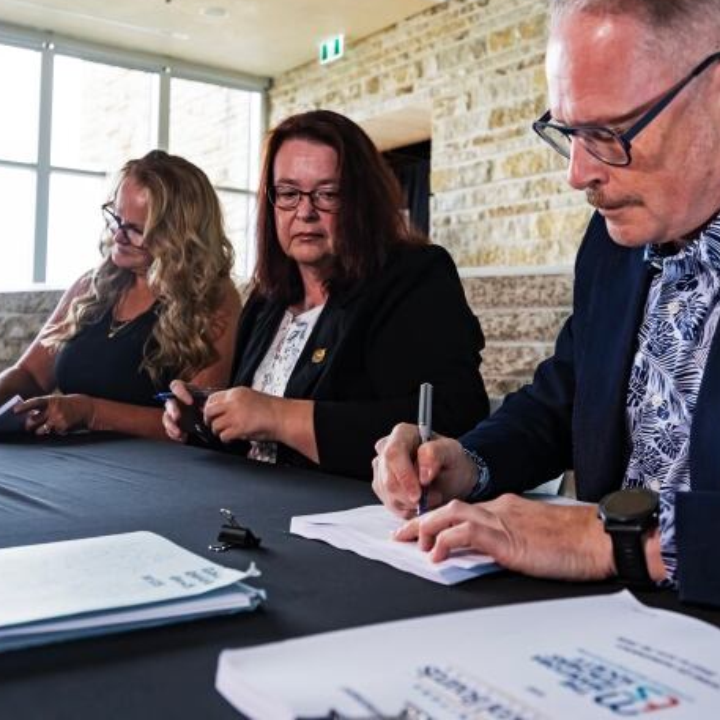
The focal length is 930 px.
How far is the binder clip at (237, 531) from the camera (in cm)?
98.6
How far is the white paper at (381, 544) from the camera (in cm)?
99.4
